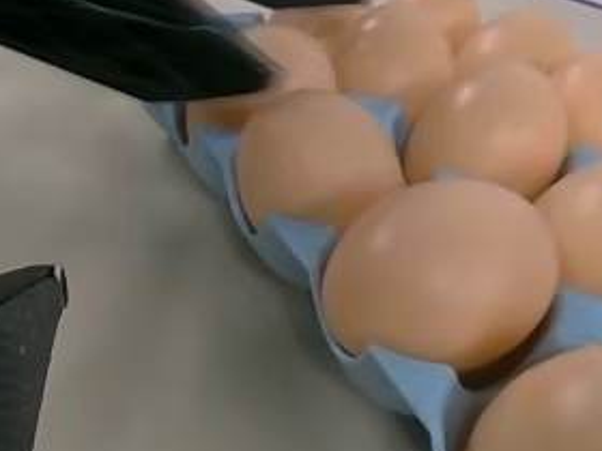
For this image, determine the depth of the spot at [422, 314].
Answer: Roughly 17.8 cm.
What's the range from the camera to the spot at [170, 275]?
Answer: Its depth is about 23.4 cm.
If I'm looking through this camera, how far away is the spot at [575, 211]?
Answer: Approximately 20.5 cm.
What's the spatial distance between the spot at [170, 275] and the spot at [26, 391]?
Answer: It's about 14.3 cm.
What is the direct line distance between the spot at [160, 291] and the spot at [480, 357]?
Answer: Just about 9.1 cm.
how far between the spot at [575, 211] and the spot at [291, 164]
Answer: Approximately 7.0 cm.
